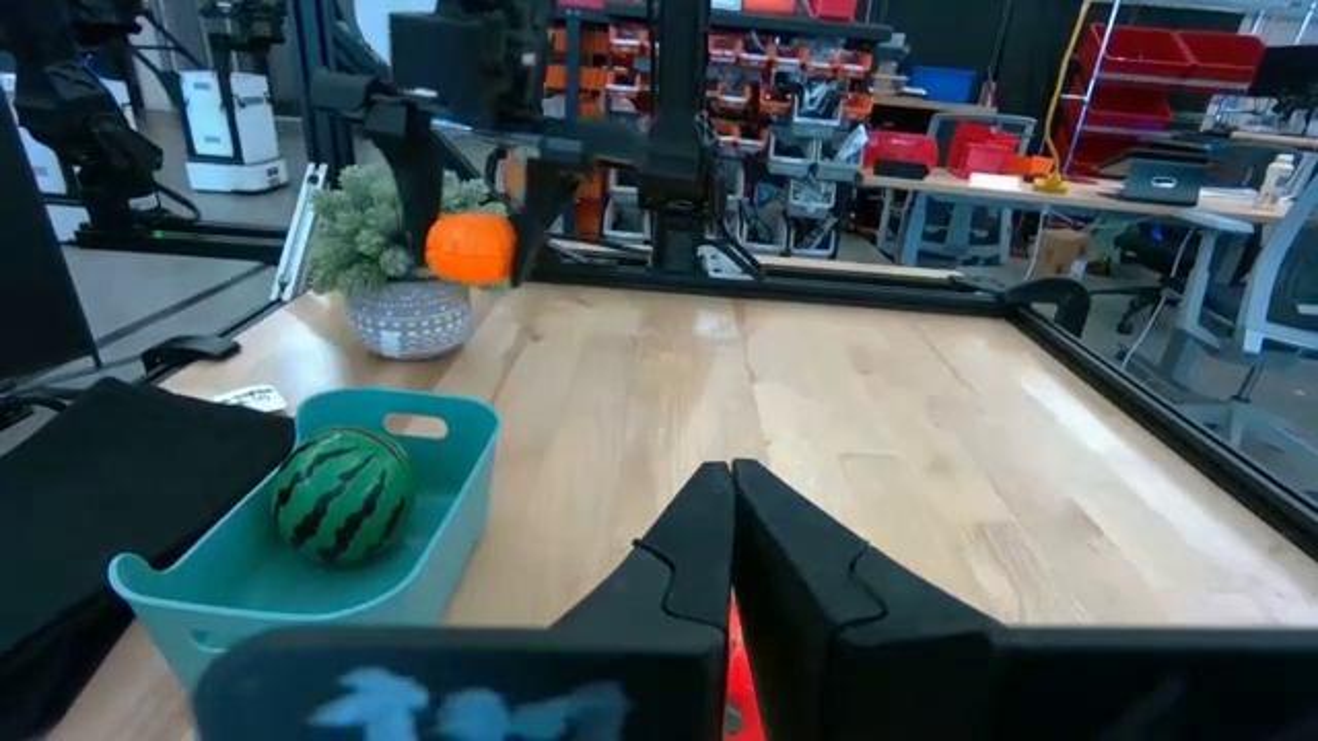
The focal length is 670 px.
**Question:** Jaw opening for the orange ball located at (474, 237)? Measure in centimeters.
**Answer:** 4.7

